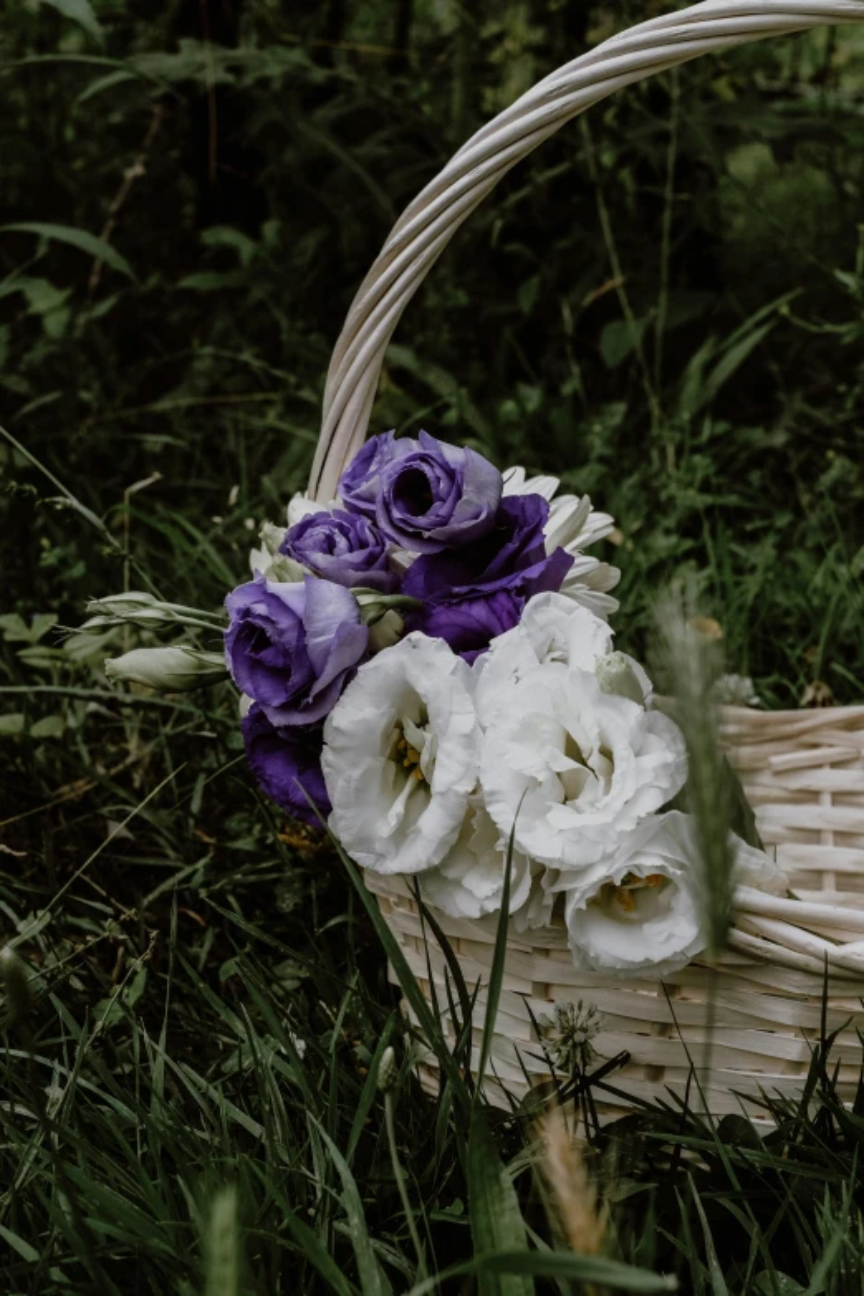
how far away is the purple lisianthus flower at pixel column 485, row 578 from the camera in this shot
Report lengths in millimetres. Reply in plain English.
Answer:
647 millimeters, roughly.
how far away is the bouquet of flowers from the camera in this shot
Report lengths in millimetres. Reply in plain English.
Answer:
607 millimeters, roughly.
how far away is the point at column 179, row 671 from the camera in this shot
Report lengths in millimetres. Reply in plain English.
Answer:
649 millimeters, roughly.
